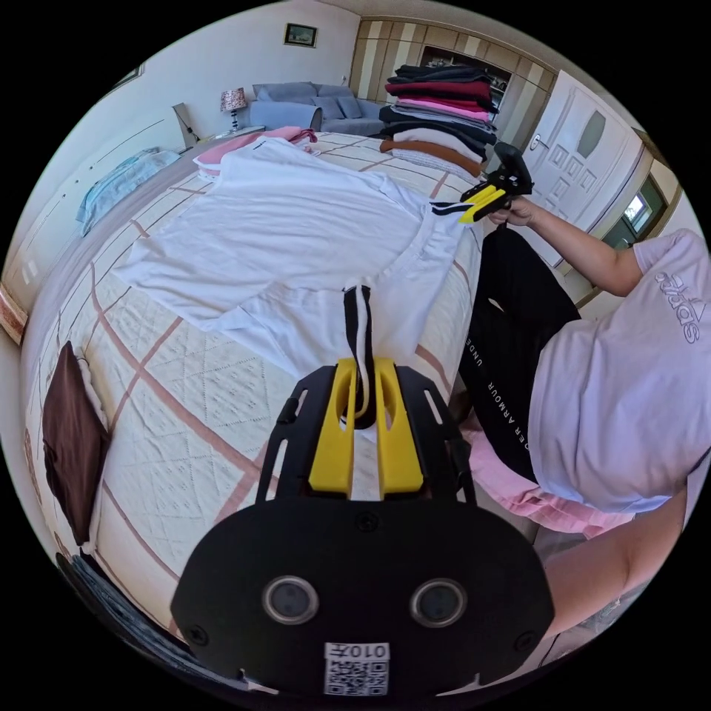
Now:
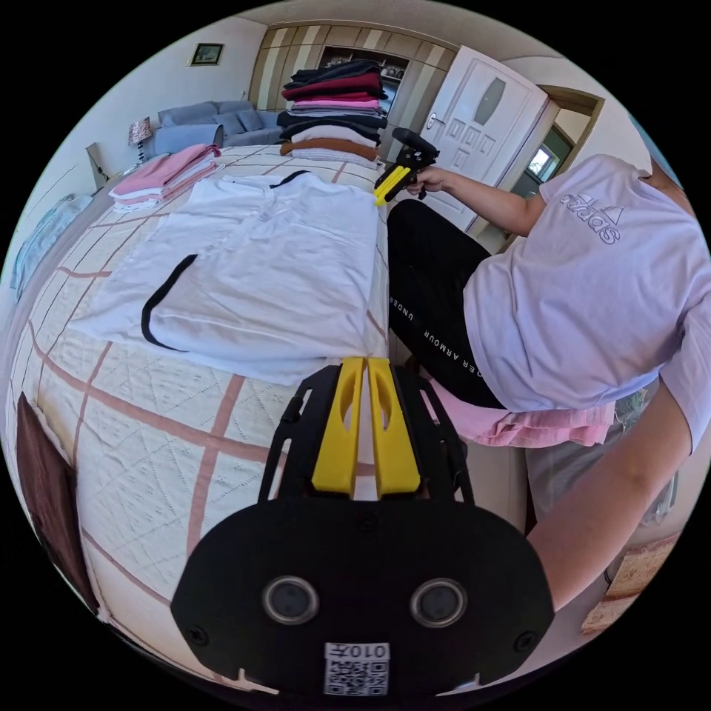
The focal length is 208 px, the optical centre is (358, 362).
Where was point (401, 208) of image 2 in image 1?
[497, 236]
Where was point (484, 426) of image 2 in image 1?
[512, 491]
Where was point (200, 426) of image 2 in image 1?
[245, 452]
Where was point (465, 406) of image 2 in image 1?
[501, 467]
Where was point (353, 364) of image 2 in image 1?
moved
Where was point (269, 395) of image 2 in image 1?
hidden
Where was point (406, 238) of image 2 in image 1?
[494, 271]
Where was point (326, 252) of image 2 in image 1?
[411, 287]
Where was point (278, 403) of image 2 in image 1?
hidden
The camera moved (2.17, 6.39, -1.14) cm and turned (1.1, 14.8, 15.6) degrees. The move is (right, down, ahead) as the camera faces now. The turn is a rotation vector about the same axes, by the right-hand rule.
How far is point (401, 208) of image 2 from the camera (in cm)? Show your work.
In image 1: (497, 236)
Lens distortion: too large to triangulate
Depth: about 58.1 cm
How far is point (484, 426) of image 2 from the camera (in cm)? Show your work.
In image 1: (512, 491)
Lens distortion: too large to triangulate
Depth: about 52.5 cm
